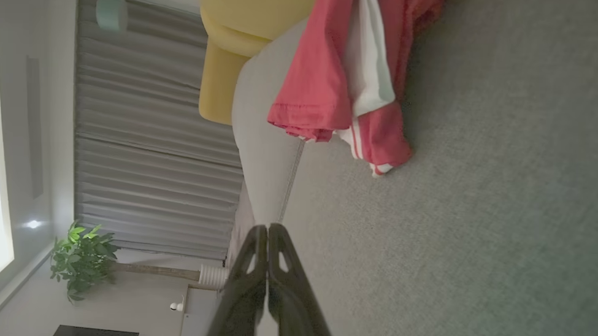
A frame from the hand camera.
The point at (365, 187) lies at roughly 0.2 m from the camera.
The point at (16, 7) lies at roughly 2.5 m from the camera.
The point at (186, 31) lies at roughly 3.4 m from the camera.
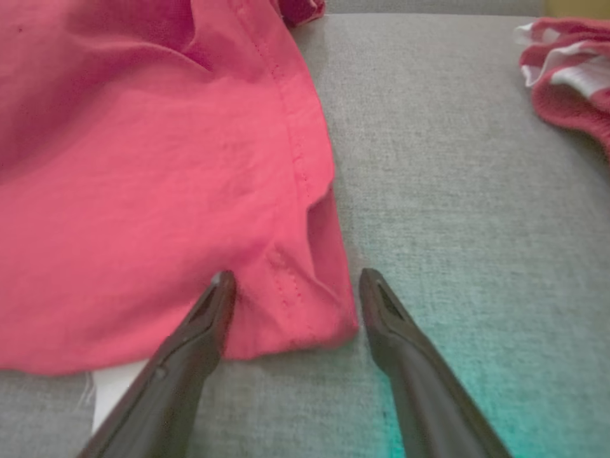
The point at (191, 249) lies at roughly 0.1 m from the camera.
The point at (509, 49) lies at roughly 0.2 m from the camera.
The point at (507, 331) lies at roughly 0.1 m from the camera.
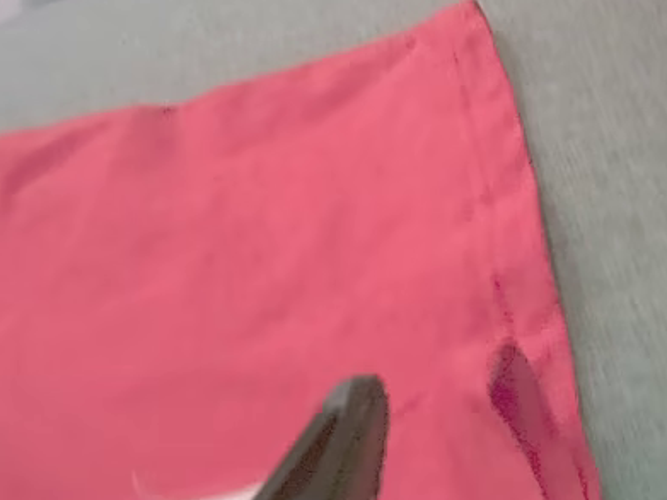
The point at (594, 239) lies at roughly 0.2 m from the camera.
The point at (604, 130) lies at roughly 0.2 m from the camera.
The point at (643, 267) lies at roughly 0.2 m from the camera.
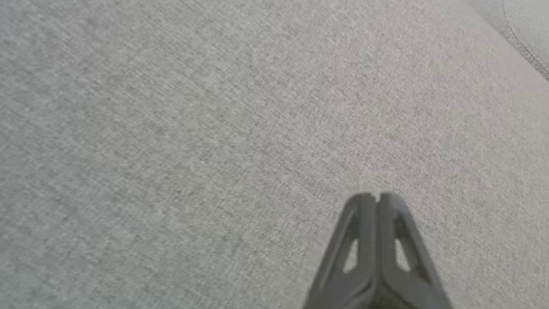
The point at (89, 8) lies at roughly 0.2 m from the camera.
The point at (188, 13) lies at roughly 0.2 m from the camera.
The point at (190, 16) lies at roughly 0.2 m from the camera.
